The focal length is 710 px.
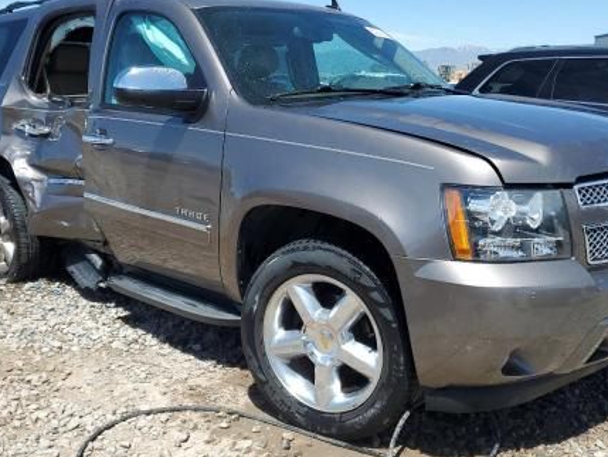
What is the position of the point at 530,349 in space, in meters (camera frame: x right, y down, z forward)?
(0.83, 0.44, 2.61)

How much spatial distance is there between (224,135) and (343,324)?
103cm

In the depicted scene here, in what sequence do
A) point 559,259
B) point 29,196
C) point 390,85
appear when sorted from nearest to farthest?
point 559,259, point 390,85, point 29,196

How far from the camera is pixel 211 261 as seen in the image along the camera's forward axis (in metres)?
3.44

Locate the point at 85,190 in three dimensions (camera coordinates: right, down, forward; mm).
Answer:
(-1269, -219, 4147)

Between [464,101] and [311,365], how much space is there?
148 cm

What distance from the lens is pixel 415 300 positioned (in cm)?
263

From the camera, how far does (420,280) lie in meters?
2.60

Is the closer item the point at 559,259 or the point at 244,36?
the point at 559,259

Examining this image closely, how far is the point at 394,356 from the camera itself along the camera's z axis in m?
2.78

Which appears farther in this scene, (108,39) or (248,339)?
(108,39)

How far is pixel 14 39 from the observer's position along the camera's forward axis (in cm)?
510

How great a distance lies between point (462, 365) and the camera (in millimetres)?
2641

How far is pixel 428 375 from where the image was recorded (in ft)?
8.95

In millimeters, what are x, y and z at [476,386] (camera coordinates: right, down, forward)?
(659, 602, 2718)

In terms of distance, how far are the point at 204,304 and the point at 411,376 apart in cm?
124

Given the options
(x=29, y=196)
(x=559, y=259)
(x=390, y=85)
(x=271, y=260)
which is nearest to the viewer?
(x=559, y=259)

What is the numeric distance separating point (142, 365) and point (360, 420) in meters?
1.46

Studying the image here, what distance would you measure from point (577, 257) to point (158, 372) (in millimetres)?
2232

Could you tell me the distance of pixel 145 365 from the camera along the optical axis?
3875 millimetres

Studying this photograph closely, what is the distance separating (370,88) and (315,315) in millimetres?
1305

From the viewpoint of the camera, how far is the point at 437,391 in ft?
9.05

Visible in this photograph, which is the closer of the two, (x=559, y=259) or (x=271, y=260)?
(x=559, y=259)
